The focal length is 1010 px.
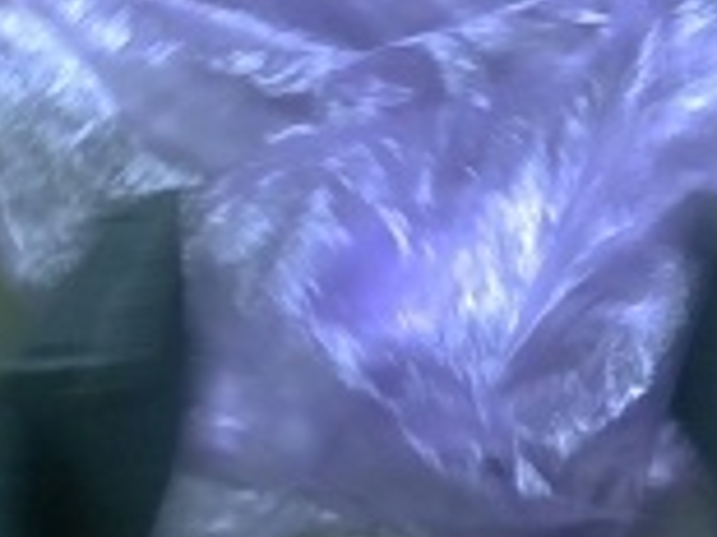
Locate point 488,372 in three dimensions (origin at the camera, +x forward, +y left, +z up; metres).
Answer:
(0.105, -0.013, -0.011)

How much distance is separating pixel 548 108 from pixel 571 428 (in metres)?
0.037

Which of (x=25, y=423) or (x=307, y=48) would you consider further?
(x=307, y=48)

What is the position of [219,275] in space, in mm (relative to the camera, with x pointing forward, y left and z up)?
(114, 16, -1)

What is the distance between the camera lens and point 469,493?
0.104 metres

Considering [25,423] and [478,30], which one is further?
[478,30]

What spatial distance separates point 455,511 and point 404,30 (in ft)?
0.191

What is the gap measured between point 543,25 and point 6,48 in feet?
0.240

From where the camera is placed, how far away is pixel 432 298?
108 millimetres

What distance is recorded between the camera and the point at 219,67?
0.419 feet

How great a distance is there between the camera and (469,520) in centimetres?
10.6

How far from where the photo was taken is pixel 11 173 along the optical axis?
139 mm

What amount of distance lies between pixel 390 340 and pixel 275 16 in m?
0.048

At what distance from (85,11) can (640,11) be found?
7.3cm

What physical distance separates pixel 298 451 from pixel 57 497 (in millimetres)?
39

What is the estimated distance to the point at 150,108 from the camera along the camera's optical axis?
12.9 cm

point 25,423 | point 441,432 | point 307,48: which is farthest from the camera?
point 307,48

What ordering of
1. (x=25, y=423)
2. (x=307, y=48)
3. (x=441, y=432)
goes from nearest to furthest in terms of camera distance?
(x=25, y=423)
(x=441, y=432)
(x=307, y=48)

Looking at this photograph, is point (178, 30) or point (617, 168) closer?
point (617, 168)

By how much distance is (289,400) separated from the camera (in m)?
0.112

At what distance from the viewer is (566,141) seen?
114 millimetres

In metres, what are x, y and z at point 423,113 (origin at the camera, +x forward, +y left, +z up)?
(0.119, -0.008, 0.018)

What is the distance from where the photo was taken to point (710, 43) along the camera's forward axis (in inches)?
4.66
